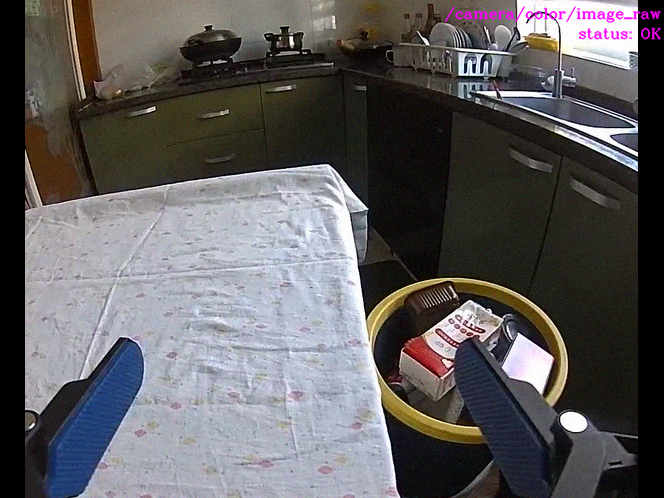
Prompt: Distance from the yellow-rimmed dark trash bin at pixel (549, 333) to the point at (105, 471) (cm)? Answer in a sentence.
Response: That's roughly 45.7 centimeters.

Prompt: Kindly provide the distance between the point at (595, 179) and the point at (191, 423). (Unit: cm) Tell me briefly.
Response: Estimated: 71.6 centimeters.

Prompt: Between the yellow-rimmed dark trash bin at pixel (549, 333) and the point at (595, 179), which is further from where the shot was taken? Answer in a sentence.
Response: I'd go with the point at (595, 179).

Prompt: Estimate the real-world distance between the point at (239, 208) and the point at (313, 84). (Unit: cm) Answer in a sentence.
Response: That's roughly 128.7 centimeters.

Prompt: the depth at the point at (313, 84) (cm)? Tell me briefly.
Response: Maybe 164.7 centimeters.

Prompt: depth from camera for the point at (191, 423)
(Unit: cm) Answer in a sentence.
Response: It's about 25.9 centimeters away.

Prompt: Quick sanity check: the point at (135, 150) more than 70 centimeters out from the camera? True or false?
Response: true

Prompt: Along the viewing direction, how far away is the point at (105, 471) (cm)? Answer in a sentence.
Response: It's about 21.0 centimeters away.

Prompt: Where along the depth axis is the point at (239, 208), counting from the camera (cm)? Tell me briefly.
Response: About 57.0 centimeters from the camera.

